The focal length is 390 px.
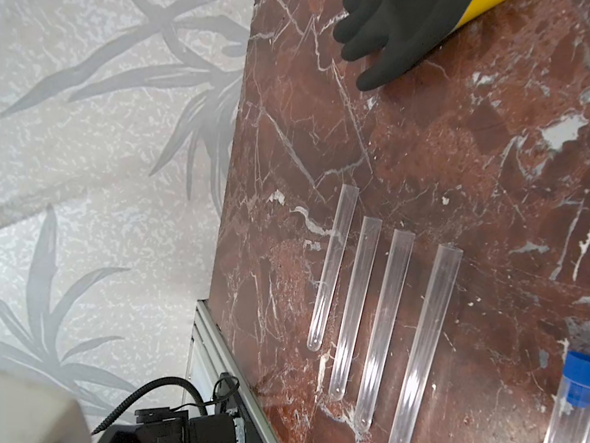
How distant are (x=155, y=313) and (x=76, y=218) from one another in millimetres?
201

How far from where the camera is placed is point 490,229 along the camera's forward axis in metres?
0.215

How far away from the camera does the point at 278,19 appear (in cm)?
53.5

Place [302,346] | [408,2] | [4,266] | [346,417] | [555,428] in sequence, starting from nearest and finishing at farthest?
[555,428] → [408,2] → [346,417] → [302,346] → [4,266]

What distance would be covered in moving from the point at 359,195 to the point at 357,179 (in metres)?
0.014

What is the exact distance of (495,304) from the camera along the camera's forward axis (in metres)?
0.205

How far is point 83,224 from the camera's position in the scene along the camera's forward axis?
676 millimetres

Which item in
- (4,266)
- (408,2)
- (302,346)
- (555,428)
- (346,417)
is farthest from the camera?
(4,266)

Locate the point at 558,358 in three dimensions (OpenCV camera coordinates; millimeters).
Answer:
(129, 62, 171)

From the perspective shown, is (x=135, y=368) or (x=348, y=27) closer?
(x=348, y=27)

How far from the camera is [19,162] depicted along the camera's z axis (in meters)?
0.627

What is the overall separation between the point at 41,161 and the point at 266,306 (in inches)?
16.05

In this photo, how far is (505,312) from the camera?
7.81 inches

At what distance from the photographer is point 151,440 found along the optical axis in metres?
0.161

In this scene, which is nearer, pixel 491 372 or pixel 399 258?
pixel 491 372

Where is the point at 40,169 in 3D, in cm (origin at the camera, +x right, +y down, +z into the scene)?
(-37.1, -6.8, 63.8)

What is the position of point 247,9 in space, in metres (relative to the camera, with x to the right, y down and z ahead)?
(-0.072, -0.322, 0.688)

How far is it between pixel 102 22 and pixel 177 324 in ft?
1.560

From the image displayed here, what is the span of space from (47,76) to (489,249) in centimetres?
64.2

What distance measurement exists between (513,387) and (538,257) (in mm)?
66

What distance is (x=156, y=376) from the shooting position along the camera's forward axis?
78.1 centimetres

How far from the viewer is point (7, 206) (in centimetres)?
63.4
